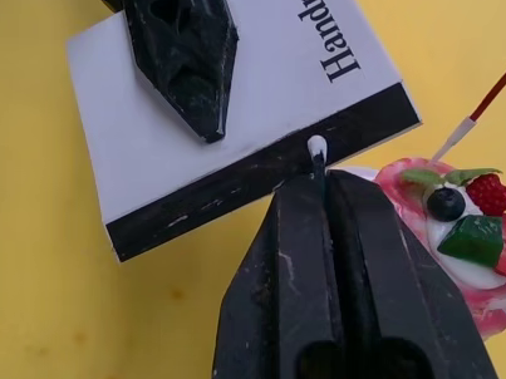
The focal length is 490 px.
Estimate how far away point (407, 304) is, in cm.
6.3
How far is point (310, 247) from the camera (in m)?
0.072
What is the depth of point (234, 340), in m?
0.062
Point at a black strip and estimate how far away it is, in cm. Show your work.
Position in the image: (383, 114)
Opposite edges: (112, 242), (410, 102)
Span in pixels = √((410 - 112)² + (242 - 102)²) = 329 px
Physical span ≈ 7.6 cm
Distance from the camera = focal length · physical span / span in pixels = 490 · 7.6 / 329 = 11.3 cm
